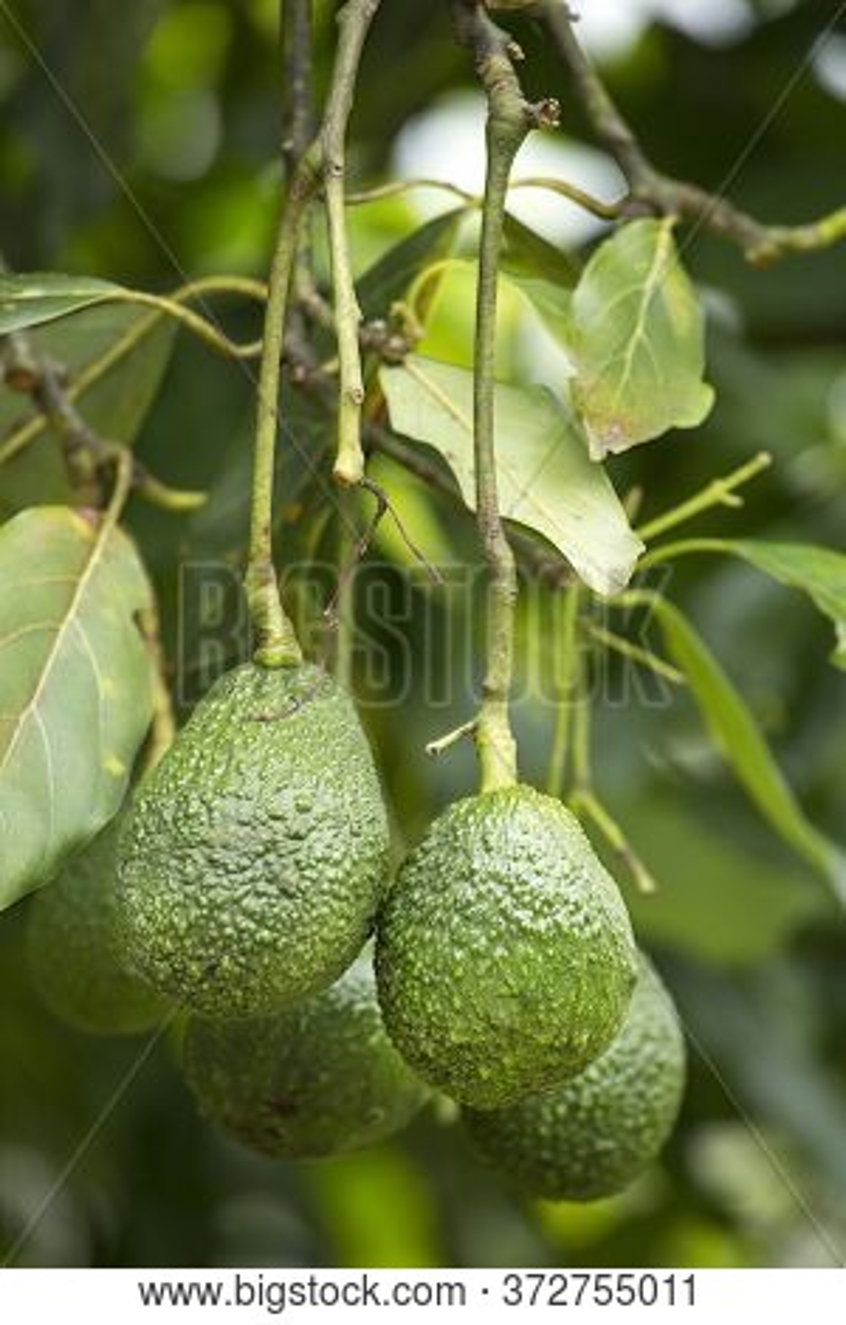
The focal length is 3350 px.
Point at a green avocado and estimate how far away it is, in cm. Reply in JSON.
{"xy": [255, 847], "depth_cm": 87.1}
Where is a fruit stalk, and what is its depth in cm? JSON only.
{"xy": [269, 424], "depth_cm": 90.4}
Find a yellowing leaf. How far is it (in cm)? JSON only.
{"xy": [523, 463], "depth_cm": 96.7}
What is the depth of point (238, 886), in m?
0.87
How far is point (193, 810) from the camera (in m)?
0.88
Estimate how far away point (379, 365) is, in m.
1.04
